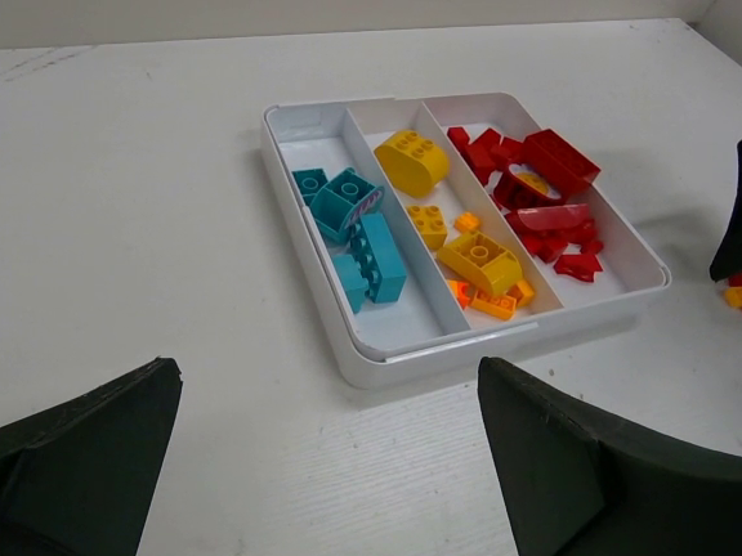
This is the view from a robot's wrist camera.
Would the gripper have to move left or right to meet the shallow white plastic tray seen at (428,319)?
right

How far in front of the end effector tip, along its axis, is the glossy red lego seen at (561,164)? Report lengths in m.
0.288 metres

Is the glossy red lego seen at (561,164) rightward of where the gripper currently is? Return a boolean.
true

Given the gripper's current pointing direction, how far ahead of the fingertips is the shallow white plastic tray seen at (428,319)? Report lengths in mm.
153 millimetres

